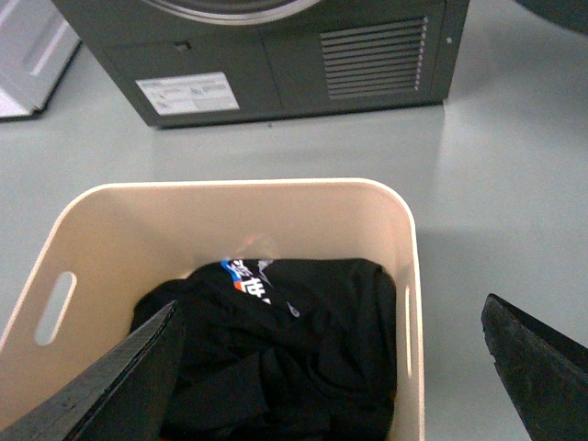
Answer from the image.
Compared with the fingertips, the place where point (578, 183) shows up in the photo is higher.
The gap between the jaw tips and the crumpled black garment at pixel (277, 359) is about 0.342 m.
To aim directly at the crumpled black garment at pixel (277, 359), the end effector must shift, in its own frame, down.
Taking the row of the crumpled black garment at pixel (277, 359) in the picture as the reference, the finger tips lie above it.
